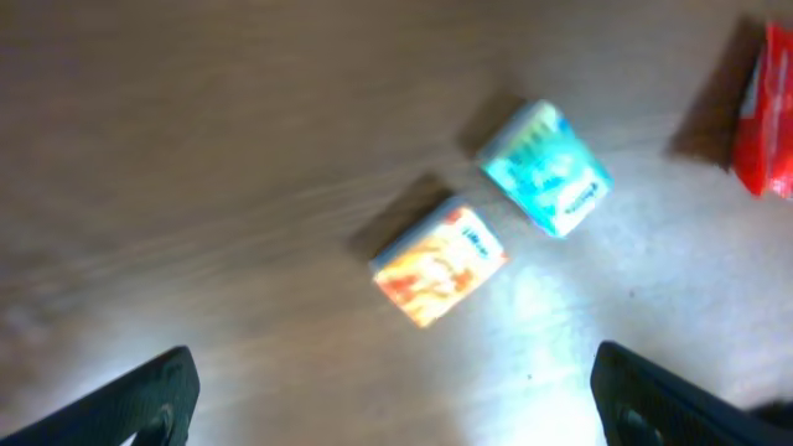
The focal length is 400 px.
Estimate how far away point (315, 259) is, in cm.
26.4
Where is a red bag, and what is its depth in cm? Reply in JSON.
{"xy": [766, 112], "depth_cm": 26.2}
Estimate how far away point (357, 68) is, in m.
0.23
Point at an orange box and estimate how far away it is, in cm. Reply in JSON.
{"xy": [441, 263], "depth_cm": 25.6}
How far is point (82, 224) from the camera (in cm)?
22.8
